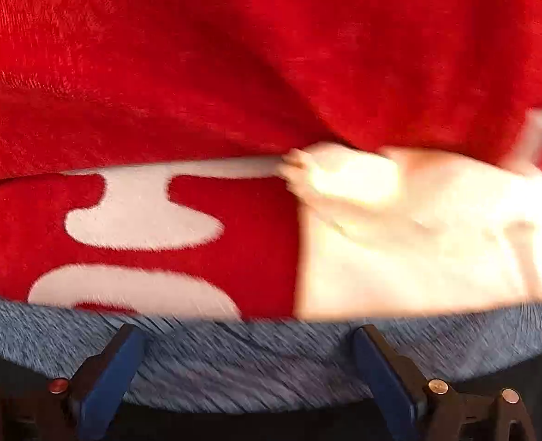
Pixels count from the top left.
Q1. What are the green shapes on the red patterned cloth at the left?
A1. They're pale cream, not green; rounded, abstract shapes.

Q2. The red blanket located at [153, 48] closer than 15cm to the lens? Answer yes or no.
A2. Yes.

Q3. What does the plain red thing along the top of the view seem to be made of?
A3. It seems to be made of a soft, fuzzy fabric.

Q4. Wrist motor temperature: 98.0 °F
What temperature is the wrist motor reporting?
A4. The wrist motor is reporting 98.0 °F.

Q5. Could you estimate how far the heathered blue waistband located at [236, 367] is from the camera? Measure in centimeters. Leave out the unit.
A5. 11.7

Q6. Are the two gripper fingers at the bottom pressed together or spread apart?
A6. Spread apart

